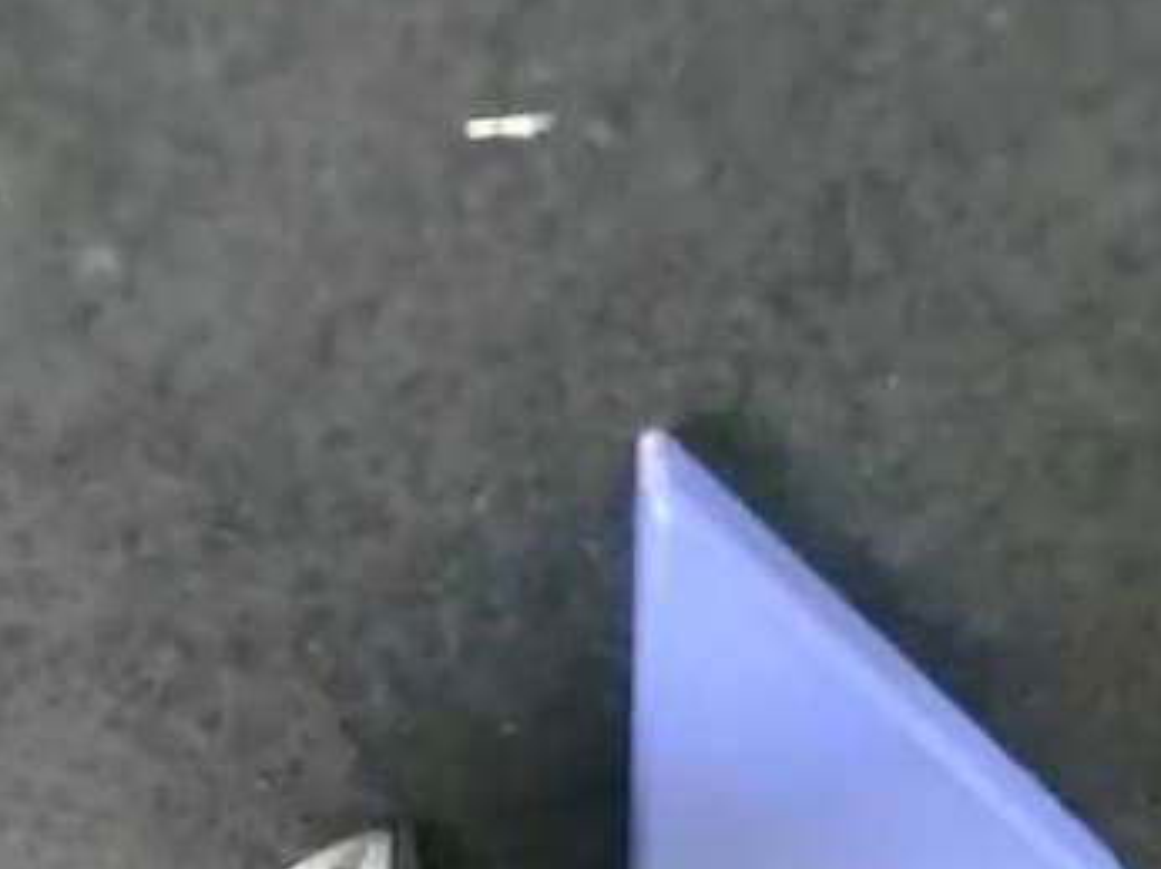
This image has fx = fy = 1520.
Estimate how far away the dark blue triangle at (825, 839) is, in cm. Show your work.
Actual span: about 3.2 cm
Edge pixels: (630, 836), (1103, 844)
Apparent span = sqrt((1103 - 630)^2 + (844 - 836)^2) = 473 px
Depth = focal length * actual span / apparent span = 1520 * 3.2 / 473 = 10.3 cm
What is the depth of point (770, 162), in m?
0.084
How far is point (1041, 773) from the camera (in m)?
0.103
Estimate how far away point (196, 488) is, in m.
0.096
